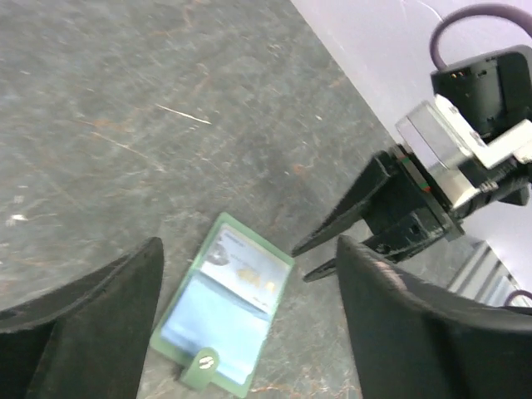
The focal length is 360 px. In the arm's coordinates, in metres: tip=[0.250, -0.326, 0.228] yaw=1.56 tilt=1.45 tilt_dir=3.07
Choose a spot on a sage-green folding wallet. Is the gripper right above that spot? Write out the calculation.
Sage-green folding wallet: pixel (209, 336)
Going straight down, the gripper lands at: (138, 338)
Gap right in the picture ≈ 0.062 m
Gap up in the picture ≈ 0.006 m
Picture right, in the arm's axes = (cos(yaw), sin(yaw)) = (cos(1.56), sin(1.56)) = (0.011, 1.000)
Picture up, in the arm's axes = (-sin(yaw), cos(yaw)) = (-1.000, 0.011)
Move = gap right * picture right + gap up * picture up = 0.062 * (0.011, 1.000) + 0.006 * (-1.000, 0.011) = (-0.005, 0.062) m
New position = tip + move = (0.250, -0.326) + (-0.005, 0.062) = (0.245, -0.264) m
Length of the move = sqrt((-0.005)^2 + 0.062^2) = 0.062 m
Lined up (within 0.02 m)? 0.062 >= 0.02, so no
